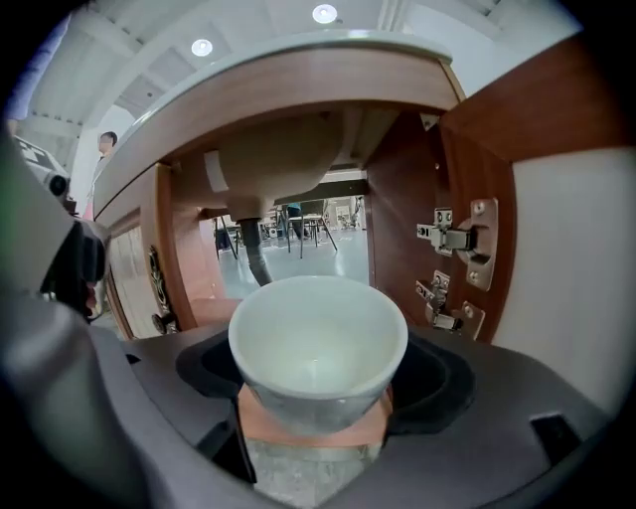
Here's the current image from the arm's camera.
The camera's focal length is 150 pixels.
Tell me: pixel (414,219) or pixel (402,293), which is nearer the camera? pixel (414,219)
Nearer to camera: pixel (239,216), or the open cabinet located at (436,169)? open cabinet located at (436,169)
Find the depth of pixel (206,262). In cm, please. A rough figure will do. 43
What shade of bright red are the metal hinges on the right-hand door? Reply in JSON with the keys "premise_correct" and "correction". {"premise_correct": false, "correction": "The hinges are not red; they are silver-coloured metal."}
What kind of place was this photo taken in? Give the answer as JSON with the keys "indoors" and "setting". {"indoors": true, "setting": "a large room with a white ceiling, ceiling lights and chairs in the background"}
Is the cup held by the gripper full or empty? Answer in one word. Empty
